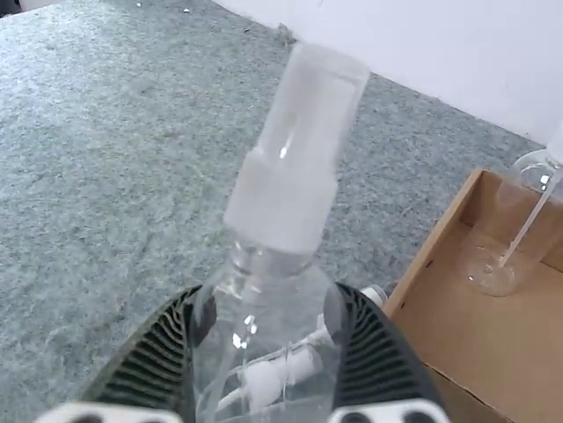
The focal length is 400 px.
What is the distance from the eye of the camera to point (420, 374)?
8.4 cm

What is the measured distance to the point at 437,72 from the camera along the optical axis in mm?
390

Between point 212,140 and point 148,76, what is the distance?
110mm

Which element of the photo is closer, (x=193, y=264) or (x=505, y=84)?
(x=193, y=264)

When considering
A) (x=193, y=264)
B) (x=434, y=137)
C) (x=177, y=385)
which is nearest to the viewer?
(x=177, y=385)

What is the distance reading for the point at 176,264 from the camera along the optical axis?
9.86 inches

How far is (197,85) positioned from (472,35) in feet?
0.835

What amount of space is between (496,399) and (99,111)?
0.354 m

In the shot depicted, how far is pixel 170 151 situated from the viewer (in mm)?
312

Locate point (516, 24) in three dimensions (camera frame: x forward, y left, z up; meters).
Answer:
(0.336, -0.193, 0.159)

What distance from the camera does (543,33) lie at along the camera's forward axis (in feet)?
1.078

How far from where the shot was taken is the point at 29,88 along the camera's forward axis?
35.4 cm

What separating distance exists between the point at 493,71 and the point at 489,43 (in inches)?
0.99

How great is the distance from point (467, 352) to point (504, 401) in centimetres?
3.0

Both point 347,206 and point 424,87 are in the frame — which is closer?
point 347,206

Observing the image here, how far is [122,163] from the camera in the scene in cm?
30.1

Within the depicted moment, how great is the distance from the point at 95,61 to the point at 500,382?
42.2cm

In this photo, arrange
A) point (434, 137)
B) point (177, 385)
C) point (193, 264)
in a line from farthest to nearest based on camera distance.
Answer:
point (434, 137) → point (193, 264) → point (177, 385)

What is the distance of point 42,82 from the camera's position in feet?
1.184

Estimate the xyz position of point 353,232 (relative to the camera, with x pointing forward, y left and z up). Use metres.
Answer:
(0.276, -0.044, -0.014)

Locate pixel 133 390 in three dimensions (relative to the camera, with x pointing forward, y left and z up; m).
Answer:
(0.082, 0.032, -0.037)

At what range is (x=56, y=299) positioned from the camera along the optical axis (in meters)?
0.232
